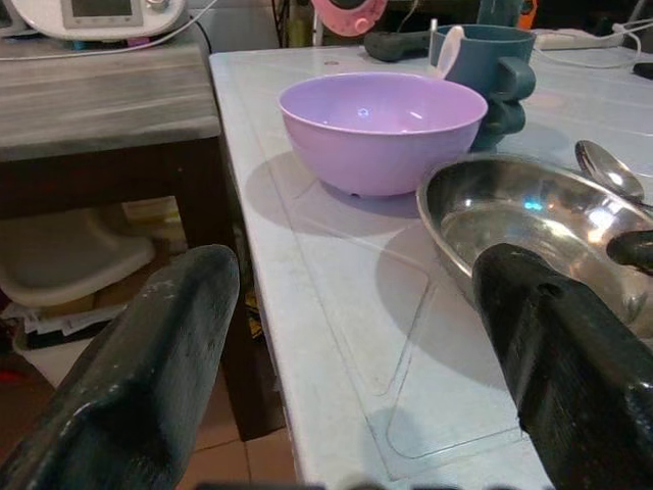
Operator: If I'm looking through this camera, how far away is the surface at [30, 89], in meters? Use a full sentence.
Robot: From where the picture was taken, the surface at [30, 89] is about 0.514 m away.
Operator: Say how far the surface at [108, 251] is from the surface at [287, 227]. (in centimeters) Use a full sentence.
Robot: The actual distance between the surface at [108, 251] and the surface at [287, 227] is close to 76.4 cm.
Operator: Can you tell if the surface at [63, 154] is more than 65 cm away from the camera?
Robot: no
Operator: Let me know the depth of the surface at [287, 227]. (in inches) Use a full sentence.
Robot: The surface at [287, 227] has a depth from the camera of 10.6 in.
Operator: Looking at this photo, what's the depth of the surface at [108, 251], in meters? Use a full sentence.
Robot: Seen from the camera, the surface at [108, 251] lies at a depth of 0.892 m.
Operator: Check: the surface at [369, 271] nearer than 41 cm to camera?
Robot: yes
